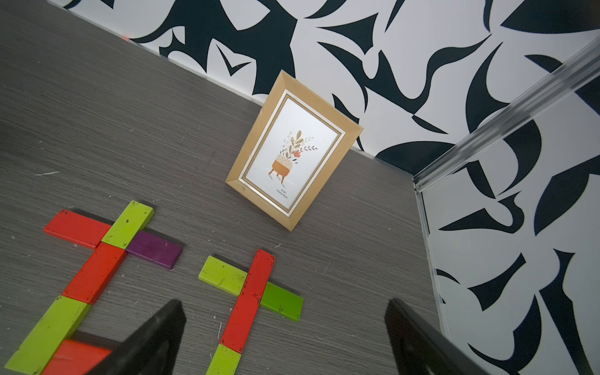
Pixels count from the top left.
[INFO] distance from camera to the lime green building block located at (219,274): 28.6 cm.
